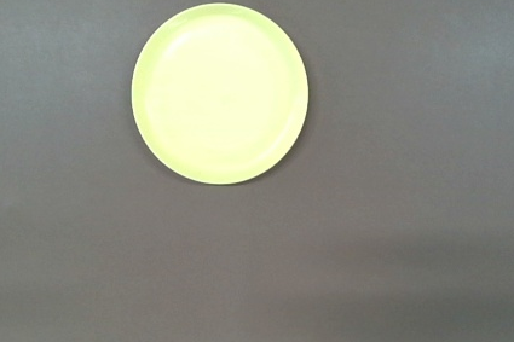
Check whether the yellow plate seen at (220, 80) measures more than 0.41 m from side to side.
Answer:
No.
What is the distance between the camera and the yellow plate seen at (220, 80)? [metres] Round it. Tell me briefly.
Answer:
Maybe 0.50 m.
